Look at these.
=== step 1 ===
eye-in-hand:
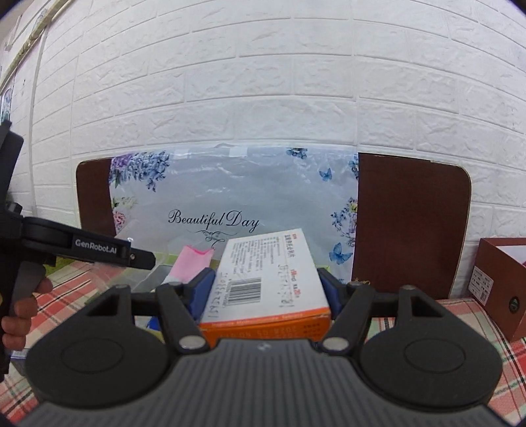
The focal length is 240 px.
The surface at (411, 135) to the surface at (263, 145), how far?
241 mm
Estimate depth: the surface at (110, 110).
433 mm
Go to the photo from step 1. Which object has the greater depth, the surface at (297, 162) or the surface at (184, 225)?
The surface at (184, 225)
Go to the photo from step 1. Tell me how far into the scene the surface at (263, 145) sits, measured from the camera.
372 mm
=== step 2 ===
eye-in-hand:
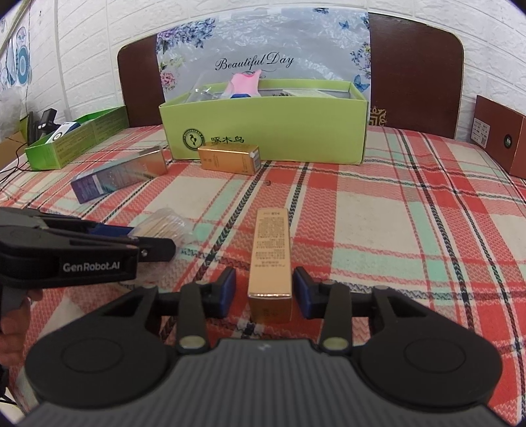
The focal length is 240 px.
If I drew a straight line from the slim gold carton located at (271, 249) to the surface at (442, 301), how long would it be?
129 mm
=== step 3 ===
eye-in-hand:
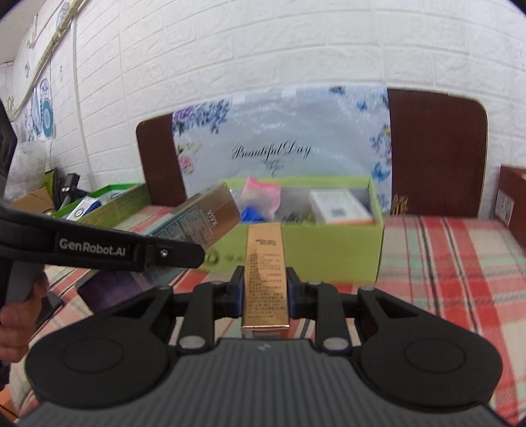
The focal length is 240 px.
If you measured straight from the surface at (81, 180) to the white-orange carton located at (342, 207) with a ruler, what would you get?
1056 mm
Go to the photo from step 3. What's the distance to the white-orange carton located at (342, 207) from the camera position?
320 mm
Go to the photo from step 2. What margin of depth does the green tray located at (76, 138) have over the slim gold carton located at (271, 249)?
298 mm
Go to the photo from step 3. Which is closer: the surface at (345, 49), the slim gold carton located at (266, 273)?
The slim gold carton located at (266, 273)
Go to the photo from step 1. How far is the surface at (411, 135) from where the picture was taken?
320 mm
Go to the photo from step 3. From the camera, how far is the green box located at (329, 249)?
267 mm
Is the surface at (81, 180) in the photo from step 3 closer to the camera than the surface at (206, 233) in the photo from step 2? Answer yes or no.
No
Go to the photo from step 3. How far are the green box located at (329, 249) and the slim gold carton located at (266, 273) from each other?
163 mm
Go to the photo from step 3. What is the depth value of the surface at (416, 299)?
234 mm
